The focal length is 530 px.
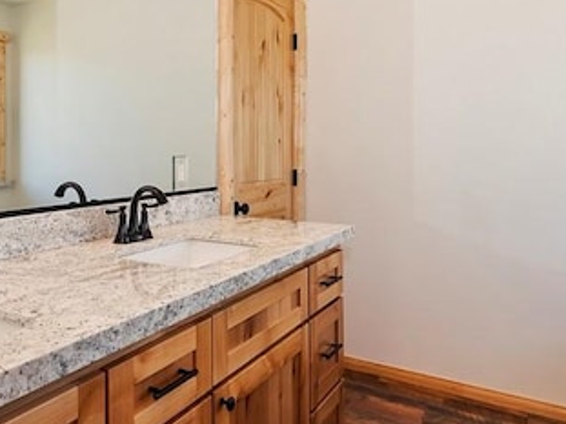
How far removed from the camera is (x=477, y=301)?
2.94m

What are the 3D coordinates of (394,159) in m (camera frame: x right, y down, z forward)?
(0.56, -0.30, 3.01)

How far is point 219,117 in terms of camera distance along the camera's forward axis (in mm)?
2314

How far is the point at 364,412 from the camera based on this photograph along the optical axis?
276 centimetres

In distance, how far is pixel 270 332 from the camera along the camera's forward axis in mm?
1518

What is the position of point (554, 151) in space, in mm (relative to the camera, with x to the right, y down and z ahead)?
(1190, -295, 2728)

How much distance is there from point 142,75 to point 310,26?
1461mm

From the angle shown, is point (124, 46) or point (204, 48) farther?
point (204, 48)

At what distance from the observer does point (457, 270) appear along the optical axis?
2.95 m

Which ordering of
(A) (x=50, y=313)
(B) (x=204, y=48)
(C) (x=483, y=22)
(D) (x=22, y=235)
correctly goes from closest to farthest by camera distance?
1. (A) (x=50, y=313)
2. (D) (x=22, y=235)
3. (B) (x=204, y=48)
4. (C) (x=483, y=22)

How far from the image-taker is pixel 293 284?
167 cm

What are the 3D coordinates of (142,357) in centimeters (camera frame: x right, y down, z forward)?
(-26, 27, 99)

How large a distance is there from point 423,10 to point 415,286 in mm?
1431

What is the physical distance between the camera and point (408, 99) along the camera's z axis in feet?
9.65

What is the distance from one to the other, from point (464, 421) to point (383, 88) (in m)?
1.63

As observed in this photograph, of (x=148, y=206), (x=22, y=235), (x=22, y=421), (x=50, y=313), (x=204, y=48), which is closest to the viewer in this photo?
(x=22, y=421)

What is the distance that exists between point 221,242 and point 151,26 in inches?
35.3

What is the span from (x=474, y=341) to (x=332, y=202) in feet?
3.10

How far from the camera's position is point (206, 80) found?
2.26 meters

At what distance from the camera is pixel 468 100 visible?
284cm

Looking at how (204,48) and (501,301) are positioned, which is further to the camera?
(501,301)

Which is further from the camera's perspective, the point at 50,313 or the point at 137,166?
the point at 137,166

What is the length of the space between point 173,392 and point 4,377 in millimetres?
470
